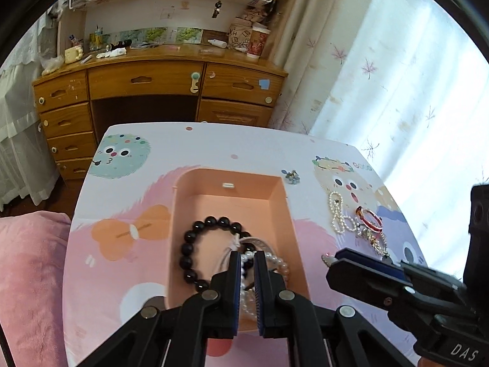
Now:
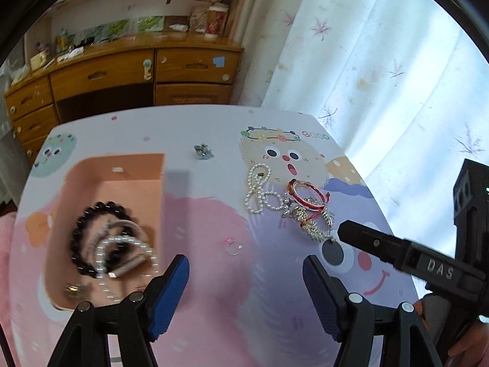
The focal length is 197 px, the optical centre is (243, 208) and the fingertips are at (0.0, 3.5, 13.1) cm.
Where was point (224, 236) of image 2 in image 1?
[323, 252]
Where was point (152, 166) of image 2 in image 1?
[265, 187]
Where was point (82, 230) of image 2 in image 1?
[192, 245]
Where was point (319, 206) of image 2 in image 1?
[380, 229]
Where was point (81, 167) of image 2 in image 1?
[188, 177]
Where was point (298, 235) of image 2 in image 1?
[368, 251]
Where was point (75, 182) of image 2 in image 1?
[182, 192]
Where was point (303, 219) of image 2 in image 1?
[372, 239]
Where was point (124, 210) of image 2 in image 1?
[240, 227]
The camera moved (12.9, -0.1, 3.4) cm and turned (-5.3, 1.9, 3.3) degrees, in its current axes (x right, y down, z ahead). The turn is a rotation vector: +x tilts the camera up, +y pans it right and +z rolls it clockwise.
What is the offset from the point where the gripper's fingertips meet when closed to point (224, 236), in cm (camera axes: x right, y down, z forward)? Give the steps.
Same point in image 1: (323, 252)
Lens distortion: too large to triangulate
Depth by eye: about 22.8 cm
Right of the camera = (x - centre x) * depth / focal length = (224 - 243) * 22.8 / 197 = -2.2 cm
Down from the camera = (y - centre y) * depth / focal length = (236 - 208) * 22.8 / 197 = 3.2 cm
Offset = (right, down, depth) - fingertips = (-2.2, 3.2, 22.8) - (0.0, 3.5, 13.1) = (-2.2, -0.3, 9.7) cm
Is that point where the fingertips would close? no
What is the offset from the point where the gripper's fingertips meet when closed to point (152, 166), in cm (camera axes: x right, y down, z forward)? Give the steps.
Same point in image 1: (265, 187)
Lens distortion: too large to triangulate
Depth by eye: about 22.1 cm
Right of the camera: about -11.3 cm
Down from the camera: about -5.2 cm
Offset = (right, down, depth) - fingertips = (-11.3, -5.2, 22.1) - (0.0, 3.5, 13.1) = (-11.3, -8.7, 9.0) cm
Is that point where the fingertips would close? no
